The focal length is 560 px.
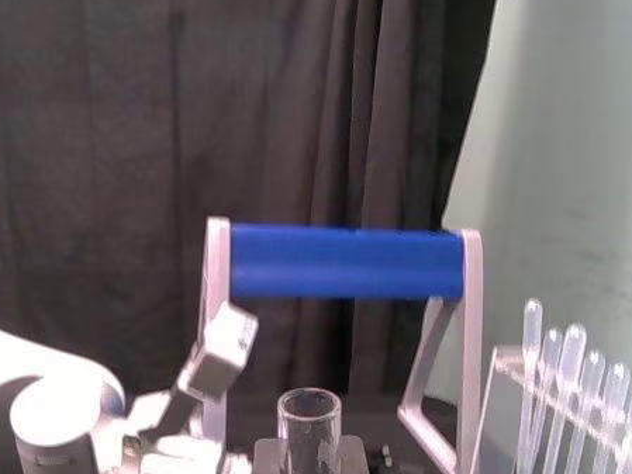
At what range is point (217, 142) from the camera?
1.211 metres

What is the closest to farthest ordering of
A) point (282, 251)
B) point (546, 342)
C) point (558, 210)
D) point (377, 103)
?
1. point (546, 342)
2. point (282, 251)
3. point (377, 103)
4. point (558, 210)

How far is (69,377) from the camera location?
412 mm

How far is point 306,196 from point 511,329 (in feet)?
1.724

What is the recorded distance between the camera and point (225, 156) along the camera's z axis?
121.5cm

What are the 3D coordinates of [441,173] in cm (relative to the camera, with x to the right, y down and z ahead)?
(26.5, -13.4, 121.1)

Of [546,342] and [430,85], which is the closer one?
[546,342]

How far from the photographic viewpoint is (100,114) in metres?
1.186

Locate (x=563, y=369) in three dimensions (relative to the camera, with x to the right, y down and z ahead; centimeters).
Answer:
(20.5, 11.0, 46.9)

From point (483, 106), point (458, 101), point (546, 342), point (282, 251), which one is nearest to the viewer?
point (546, 342)

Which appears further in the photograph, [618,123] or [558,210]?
[558,210]

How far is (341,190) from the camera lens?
1105 mm

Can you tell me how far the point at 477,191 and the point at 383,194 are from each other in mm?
530

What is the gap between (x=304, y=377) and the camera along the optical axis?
1.145 metres

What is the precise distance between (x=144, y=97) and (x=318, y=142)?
1.296 ft

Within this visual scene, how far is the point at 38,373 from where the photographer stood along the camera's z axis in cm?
41.5

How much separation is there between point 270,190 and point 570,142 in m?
0.594

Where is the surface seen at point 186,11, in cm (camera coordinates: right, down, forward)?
(-27.1, -47.0, 115.5)

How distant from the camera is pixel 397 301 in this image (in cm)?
94.6

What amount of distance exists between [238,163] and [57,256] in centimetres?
47.6

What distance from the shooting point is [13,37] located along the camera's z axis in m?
1.156

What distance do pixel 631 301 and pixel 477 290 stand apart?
0.415 meters

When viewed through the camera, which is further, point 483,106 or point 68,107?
point 483,106
